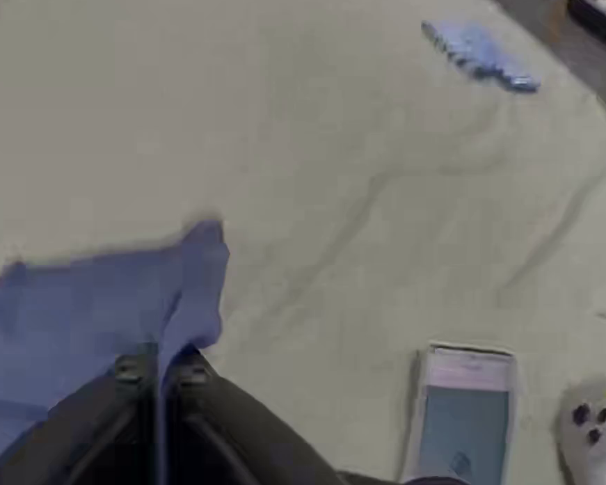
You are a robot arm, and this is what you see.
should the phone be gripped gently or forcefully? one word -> gently
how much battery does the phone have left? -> can't tell from the photo
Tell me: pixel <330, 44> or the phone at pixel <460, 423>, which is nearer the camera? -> Between pixel <330, 44> and the phone at pixel <460, 423>, the one that comes first in depth is the phone at pixel <460, 423>.
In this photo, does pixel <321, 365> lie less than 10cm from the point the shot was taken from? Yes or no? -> no
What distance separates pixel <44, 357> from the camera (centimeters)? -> From the viewpoint of this photo, pixel <44, 357> is 15.3cm away.
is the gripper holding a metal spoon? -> No, there's blue-purple cloth at the gripper instead.
